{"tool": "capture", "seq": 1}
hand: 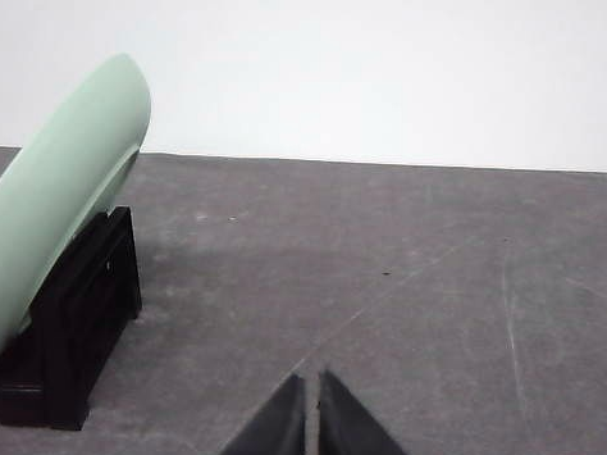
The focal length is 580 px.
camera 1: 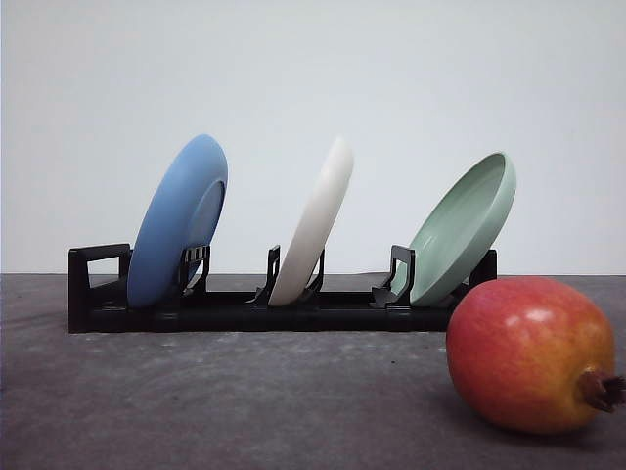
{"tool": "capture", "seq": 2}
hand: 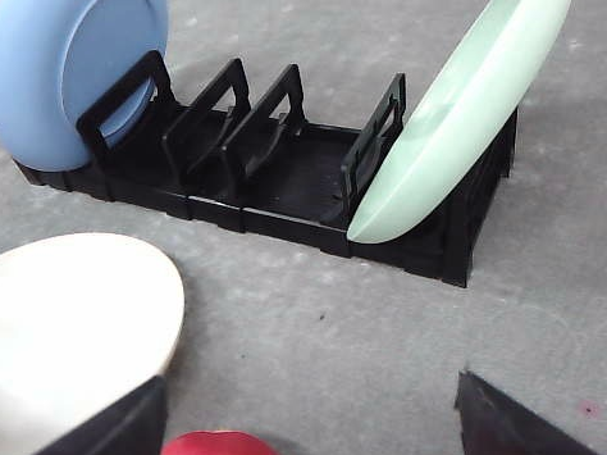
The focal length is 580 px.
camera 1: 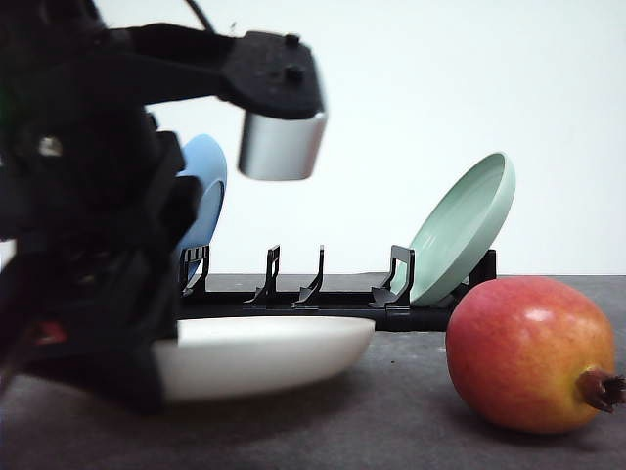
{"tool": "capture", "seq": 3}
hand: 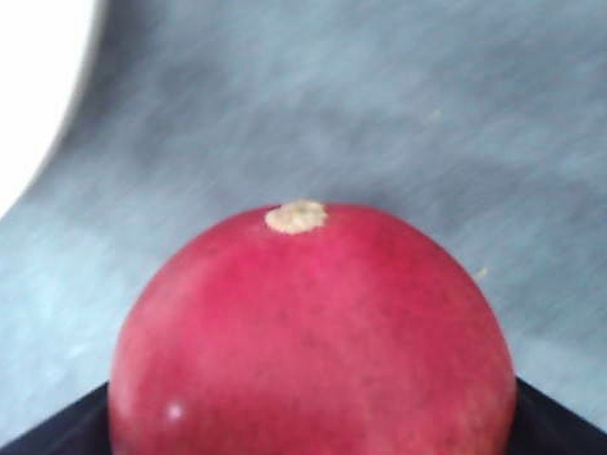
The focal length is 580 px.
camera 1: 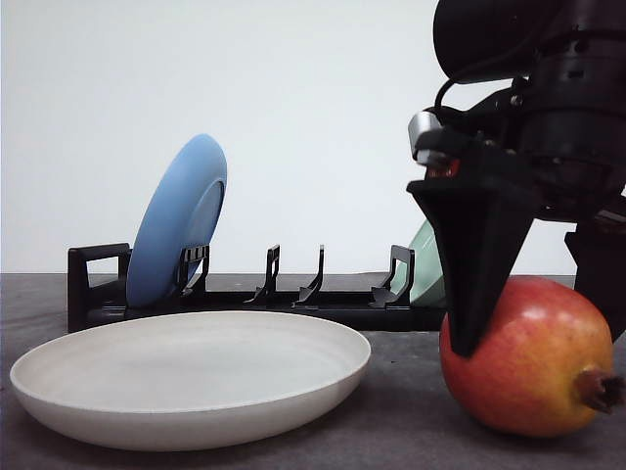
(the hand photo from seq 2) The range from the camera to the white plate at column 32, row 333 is 41 cm.
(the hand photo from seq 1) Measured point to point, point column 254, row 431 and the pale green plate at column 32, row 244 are 18 cm apart.
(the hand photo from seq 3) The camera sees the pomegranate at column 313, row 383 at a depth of 8 cm.
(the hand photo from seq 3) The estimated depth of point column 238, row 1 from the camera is 14 cm.
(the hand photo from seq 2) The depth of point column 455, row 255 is 35 cm.
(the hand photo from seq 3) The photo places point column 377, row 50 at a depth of 13 cm.
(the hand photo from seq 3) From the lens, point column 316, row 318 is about 8 cm away.
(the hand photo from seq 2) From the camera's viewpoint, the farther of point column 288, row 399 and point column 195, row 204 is point column 195, row 204.
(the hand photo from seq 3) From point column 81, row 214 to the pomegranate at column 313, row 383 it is 11 cm.
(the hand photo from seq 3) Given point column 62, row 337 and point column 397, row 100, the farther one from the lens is point column 62, row 337.
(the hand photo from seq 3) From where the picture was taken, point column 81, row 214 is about 16 cm away.
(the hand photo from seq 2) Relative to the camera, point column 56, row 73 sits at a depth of 40 cm.
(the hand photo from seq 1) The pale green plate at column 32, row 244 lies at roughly 24 cm from the camera.
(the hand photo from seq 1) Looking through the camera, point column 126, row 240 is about 37 cm away.
